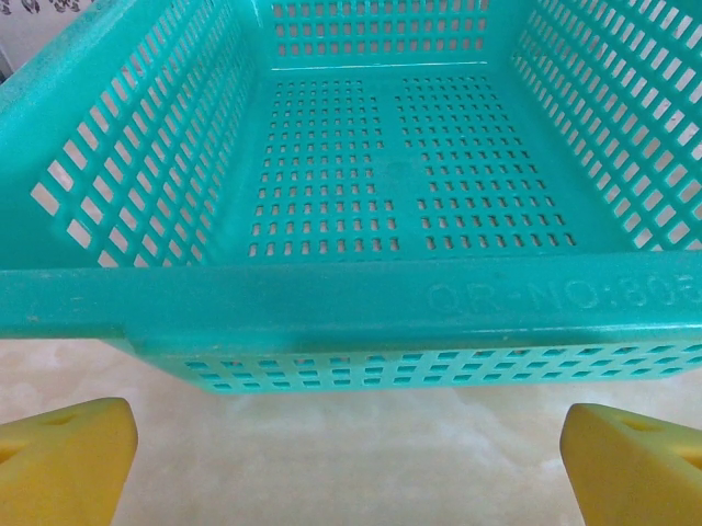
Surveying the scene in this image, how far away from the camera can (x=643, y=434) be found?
75 millimetres

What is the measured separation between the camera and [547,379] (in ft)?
0.503

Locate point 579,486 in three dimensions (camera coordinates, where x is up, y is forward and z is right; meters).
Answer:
(-0.045, 0.088, 0.049)

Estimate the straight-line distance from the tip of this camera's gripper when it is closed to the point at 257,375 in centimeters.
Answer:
4.7

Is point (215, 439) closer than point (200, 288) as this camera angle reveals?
No

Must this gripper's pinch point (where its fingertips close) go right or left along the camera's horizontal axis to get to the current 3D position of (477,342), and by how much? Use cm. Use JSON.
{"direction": "right", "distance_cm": 2.1}

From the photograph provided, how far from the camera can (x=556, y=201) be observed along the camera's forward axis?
23.5cm

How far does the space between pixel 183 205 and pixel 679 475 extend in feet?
0.605

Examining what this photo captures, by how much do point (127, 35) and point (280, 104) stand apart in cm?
15.2

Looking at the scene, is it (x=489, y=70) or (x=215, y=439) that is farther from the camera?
(x=489, y=70)

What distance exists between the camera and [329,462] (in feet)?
0.501

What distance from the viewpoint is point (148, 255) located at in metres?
0.158

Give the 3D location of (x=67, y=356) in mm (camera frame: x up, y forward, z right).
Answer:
(-39, 184, -119)

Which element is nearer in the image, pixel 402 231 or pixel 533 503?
pixel 533 503

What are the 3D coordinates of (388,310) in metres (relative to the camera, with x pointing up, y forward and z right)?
(-0.007, 0.070, 0.007)

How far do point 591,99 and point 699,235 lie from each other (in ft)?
0.353

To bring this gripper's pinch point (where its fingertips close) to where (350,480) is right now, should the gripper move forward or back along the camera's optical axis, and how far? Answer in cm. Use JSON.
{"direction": "forward", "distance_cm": 5.5}

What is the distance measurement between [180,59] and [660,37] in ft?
0.744

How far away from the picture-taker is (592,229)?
21.6 centimetres

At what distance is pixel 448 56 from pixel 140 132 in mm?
266

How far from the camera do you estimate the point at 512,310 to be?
2.74 inches

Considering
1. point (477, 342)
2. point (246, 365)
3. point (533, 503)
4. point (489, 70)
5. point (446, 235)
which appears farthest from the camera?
point (489, 70)

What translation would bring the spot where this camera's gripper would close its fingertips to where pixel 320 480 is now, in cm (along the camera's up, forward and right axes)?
(-4.0, 5.5, -0.9)

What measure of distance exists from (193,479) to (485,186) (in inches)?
8.02

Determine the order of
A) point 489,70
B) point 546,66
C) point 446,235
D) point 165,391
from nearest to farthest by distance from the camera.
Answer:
1. point 165,391
2. point 446,235
3. point 546,66
4. point 489,70

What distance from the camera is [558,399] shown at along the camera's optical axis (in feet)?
0.544

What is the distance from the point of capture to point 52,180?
119 mm
